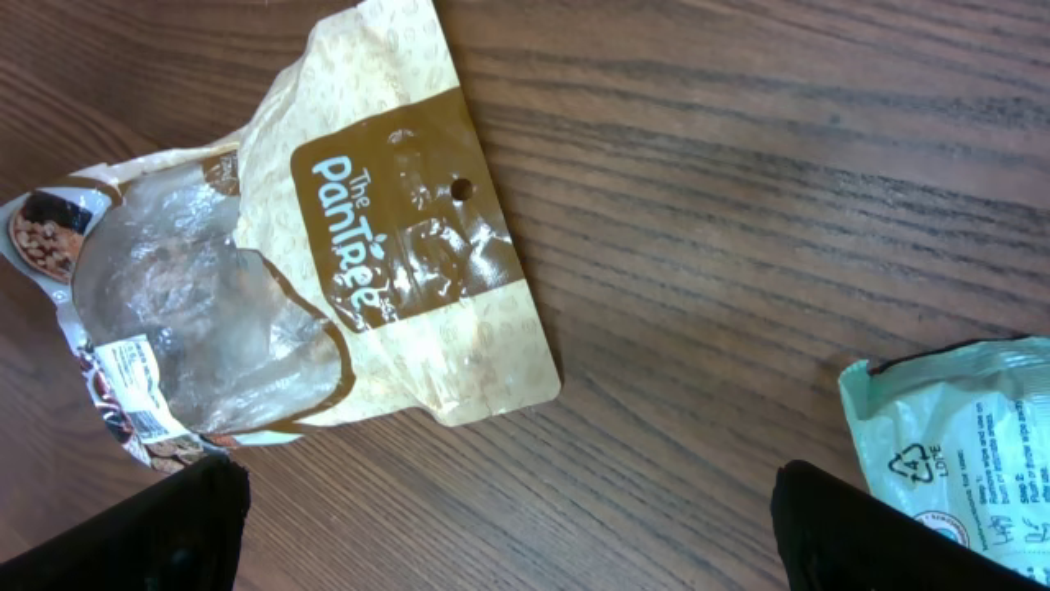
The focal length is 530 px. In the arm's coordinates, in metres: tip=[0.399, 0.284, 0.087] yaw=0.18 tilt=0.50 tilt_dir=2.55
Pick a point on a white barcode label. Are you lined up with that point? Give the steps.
White barcode label: at (125, 355)
Where the gripper would land: (619, 374)
Offset right in the image ≈ -0.204 m
Offset up in the image ≈ -0.005 m, ignoring height (the point only appears above the landing spot because of the viewpoint)
Image right, in the arm's axes = (cos(yaw), sin(yaw)) = (cos(0.18), sin(0.18)) = (0.984, 0.179)
Image up, in the arm's axes = (-sin(yaw), cos(yaw)) = (-0.179, 0.984)
Move = offset right × image right + offset up × image up = -0.204 × (0.984, 0.179) + (-0.005) × (-0.179, 0.984) = (-0.200, -0.041) m
Goal = tip + move = (0.399, 0.284) + (-0.200, -0.041) = (0.199, 0.243) m
Length of the move = √((-0.200)² + (-0.041)²) = 0.204 m
Lined up (within 0.02 m)? 0.204 ≥ 0.02, so no
